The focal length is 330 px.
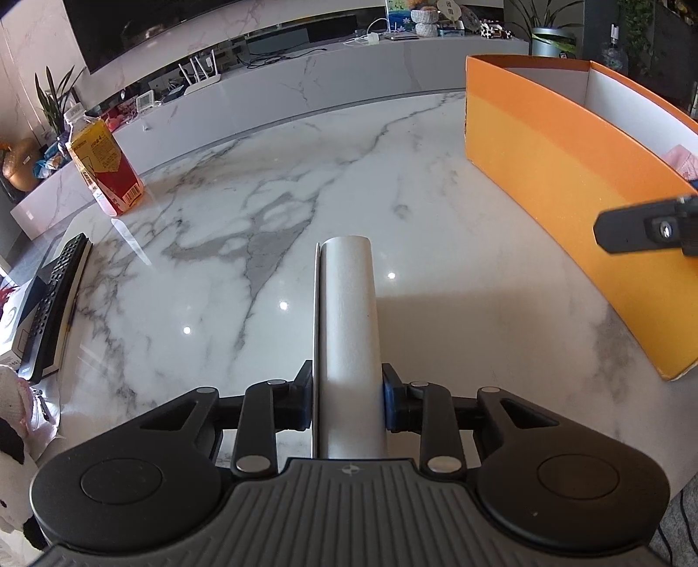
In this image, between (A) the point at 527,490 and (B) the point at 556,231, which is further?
(B) the point at 556,231

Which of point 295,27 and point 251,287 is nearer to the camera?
point 251,287

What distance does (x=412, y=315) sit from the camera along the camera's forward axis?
20.8 centimetres

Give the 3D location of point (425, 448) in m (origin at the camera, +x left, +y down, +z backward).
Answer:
(-0.017, 0.035, -0.067)

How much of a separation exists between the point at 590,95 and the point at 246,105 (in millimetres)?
1455

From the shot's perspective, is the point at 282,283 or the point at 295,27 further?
the point at 295,27

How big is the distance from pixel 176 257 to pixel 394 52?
150.2cm

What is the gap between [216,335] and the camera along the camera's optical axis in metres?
0.22

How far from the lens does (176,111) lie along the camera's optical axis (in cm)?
122.7

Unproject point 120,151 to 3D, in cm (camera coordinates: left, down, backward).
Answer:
(31.2, -19.2, -33.3)

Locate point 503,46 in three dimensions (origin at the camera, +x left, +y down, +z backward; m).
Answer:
(-0.815, -1.298, -1.215)

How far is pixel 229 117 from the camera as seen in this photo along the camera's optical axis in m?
1.33

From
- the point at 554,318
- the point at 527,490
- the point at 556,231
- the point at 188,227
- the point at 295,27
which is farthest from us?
the point at 295,27

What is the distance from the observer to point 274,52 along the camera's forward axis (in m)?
1.35

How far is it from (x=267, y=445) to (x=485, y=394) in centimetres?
6.6

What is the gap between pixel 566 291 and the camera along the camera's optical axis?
0.648 feet

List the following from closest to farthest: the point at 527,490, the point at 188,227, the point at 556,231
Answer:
1. the point at 527,490
2. the point at 556,231
3. the point at 188,227

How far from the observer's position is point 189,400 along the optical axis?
8.4 centimetres

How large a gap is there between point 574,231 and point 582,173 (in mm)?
47

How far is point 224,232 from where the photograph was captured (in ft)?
0.96

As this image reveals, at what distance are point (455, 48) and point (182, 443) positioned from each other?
1805mm

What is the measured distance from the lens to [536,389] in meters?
0.16

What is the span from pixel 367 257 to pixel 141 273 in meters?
0.25
